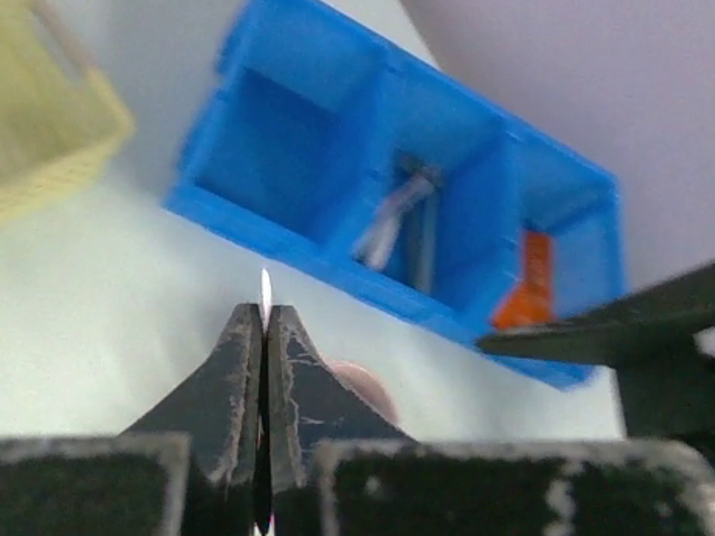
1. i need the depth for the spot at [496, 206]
67.5 cm.
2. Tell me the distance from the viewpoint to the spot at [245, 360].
10.6 cm.
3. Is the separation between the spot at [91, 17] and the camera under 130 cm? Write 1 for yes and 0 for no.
1
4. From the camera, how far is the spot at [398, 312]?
65.8 cm.
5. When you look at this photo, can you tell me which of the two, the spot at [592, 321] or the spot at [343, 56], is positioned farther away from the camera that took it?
The spot at [343, 56].
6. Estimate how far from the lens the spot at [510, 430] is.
70.5 cm.
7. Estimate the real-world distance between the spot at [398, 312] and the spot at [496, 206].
14.2 cm.
